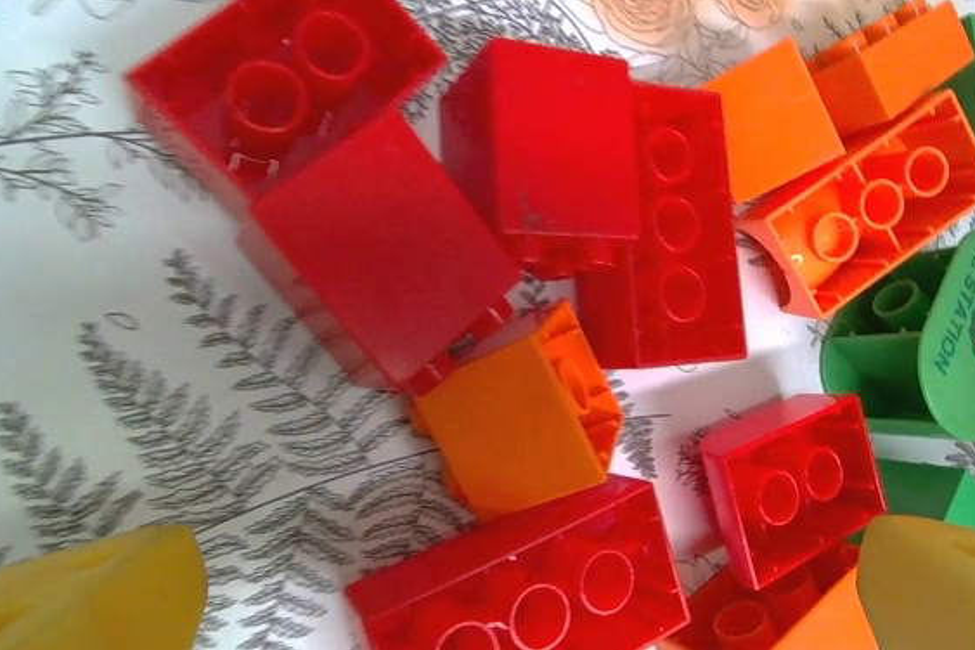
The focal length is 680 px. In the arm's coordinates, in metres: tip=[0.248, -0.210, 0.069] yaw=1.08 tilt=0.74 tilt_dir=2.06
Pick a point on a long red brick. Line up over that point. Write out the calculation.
Long red brick: pixel (523, 614)
Going straight down, the gripper lands at: (413, 502)
Offset right in the image ~ 0.017 m
Offset up in the image ~ -0.021 m
Image right, in the arm's axes = (cos(yaw), sin(yaw)) = (cos(1.08), sin(1.08)) = (0.471, 0.882)
Image up, in the arm's axes = (-sin(yaw), cos(yaw)) = (-0.882, 0.471)
Move = offset right * image right + offset up * image up = 0.017 * (0.471, 0.882) + (-0.021) * (-0.882, 0.471) = (0.027, 0.005) m
New position = tip + move = (0.248, -0.210) + (0.027, 0.005) = (0.275, -0.205) m
Distance to move = sqrt(0.027**2 + 0.005**2) = 0.027 m
Lined up to begin with (within 0.02 m)? 0.027 >= 0.02, so no
